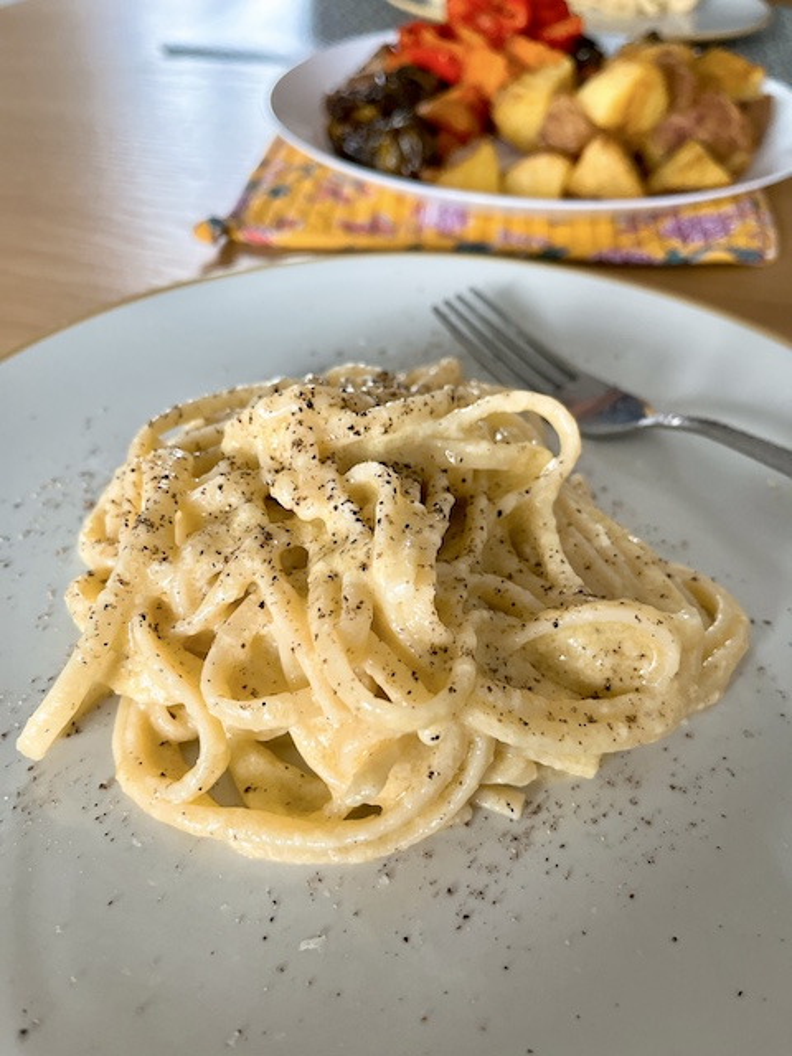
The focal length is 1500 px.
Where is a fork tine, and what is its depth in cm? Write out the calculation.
Pixel: (502, 342)
Edges: (443, 302), (566, 383)
Size in pixels = sqrt((566 - 443)^2 + (383 - 302)^2) = 147 px
True size: about 3.7 cm
Distance = focal length * true size / size in pixels = 1500 * 3.7 / 147 = 37.8 cm
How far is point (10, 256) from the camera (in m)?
0.434
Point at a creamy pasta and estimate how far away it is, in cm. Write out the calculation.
Pixel: (370, 612)
Edges: (78, 627), (731, 603)
Size in pixels = sqrt((731 - 78)^2 + (627 - 603)^2) = 653 px
True size: about 13.5 cm
Distance = focal length * true size / size in pixels = 1500 * 13.5 / 653 = 31.0 cm
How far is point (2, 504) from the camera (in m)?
0.342
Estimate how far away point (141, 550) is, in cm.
31.2
